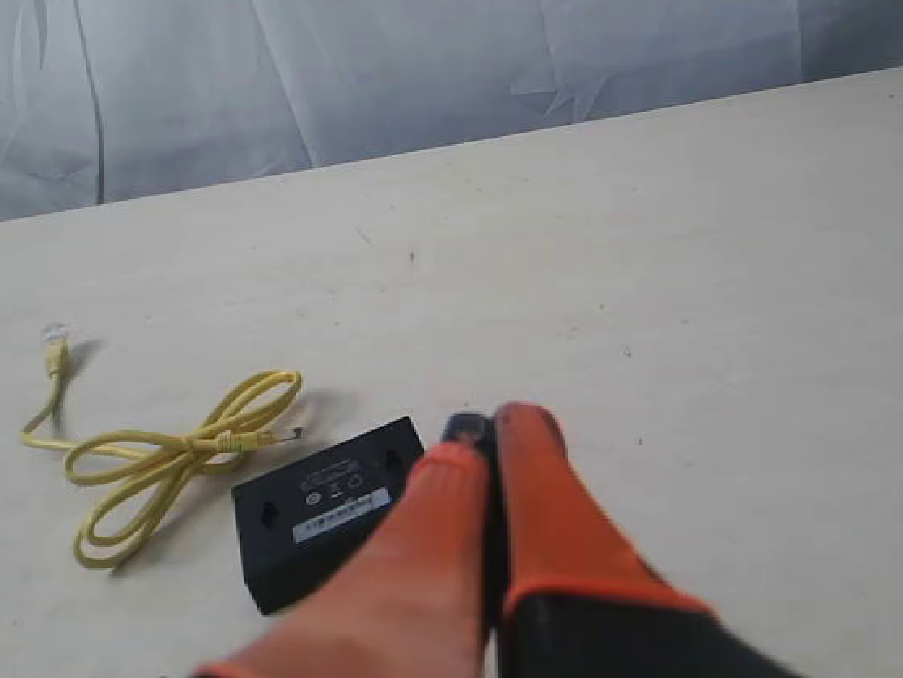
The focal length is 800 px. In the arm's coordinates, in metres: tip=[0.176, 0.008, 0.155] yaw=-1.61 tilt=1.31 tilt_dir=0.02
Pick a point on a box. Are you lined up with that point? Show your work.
Box: pixel (322, 508)
Where the gripper would land if lowered vertically: below the image
Offset right in the image ≈ -0.104 m
Offset up in the image ≈ 0.126 m
Image right, in the arm's axes = (cos(yaw), sin(yaw)) = (cos(-1.61), sin(-1.61)) = (-0.039, -0.999)
Image up, in the arm's axes = (-sin(yaw), cos(yaw)) = (0.999, -0.039)
Move = offset right × image right + offset up × image up = -0.104 × (-0.039, -0.999) + 0.126 × (0.999, -0.039) = (0.130, 0.099) m
Target = tip + move = (0.176, 0.008) + (0.130, 0.099) = (0.306, 0.107) m
Distance to move = √(0.130² + 0.099²) = 0.163 m
Lined up (within 0.02 m)? 0.163 ≥ 0.02, so no
